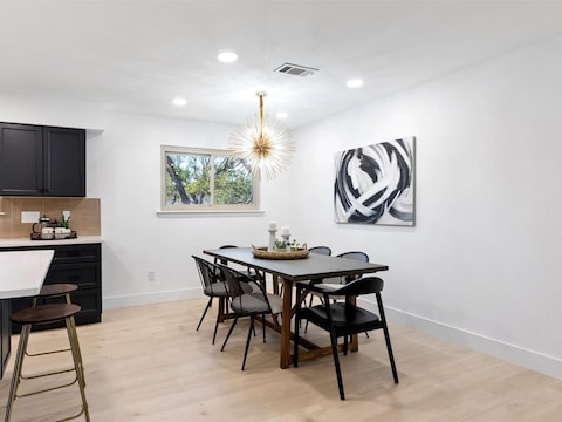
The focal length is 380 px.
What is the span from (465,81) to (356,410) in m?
2.93

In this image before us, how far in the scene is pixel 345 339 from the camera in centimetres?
325

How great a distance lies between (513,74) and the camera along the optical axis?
10.5 feet

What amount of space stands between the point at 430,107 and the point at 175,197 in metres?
3.34

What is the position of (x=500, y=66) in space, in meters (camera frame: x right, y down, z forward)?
(1.82, -1.21, 3.29)

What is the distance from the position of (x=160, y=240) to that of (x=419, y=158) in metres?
3.33

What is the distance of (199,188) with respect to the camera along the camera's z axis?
17.6ft

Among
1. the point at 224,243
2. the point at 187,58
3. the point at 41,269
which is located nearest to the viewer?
the point at 41,269

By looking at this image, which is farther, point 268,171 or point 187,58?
point 268,171

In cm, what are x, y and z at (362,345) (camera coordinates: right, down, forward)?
(74, 123, 353)

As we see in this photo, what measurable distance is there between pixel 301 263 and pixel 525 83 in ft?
7.53

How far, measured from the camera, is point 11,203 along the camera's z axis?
4.16 meters

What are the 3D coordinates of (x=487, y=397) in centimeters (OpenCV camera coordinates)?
(136, 124, 261)

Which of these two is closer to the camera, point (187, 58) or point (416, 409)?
point (416, 409)

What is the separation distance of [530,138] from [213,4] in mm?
2593

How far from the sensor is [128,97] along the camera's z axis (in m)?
4.11

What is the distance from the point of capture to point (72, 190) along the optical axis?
417cm

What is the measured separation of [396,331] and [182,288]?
9.13ft

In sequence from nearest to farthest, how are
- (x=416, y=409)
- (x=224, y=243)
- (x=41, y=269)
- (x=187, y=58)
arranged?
(x=41, y=269)
(x=416, y=409)
(x=187, y=58)
(x=224, y=243)

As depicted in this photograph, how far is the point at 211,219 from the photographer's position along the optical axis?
5.38m

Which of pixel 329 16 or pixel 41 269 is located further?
pixel 329 16

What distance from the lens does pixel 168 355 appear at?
3173 mm

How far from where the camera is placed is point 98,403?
238 cm
